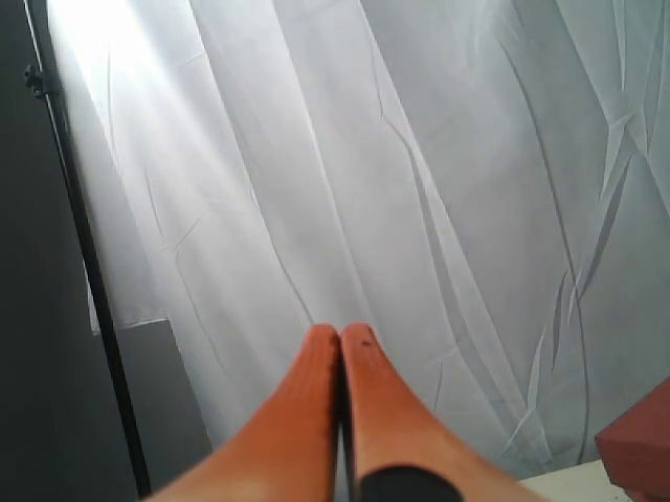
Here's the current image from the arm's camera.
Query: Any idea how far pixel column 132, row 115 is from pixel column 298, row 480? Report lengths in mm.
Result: ~770 mm
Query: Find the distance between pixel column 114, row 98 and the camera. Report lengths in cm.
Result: Close to 75.2 cm.
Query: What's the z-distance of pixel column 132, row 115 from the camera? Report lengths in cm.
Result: Estimated at 75.0 cm.
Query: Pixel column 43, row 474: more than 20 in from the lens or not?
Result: yes
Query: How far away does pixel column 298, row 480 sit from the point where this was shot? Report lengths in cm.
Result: It's 6.2 cm away.
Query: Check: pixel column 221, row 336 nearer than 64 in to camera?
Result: yes
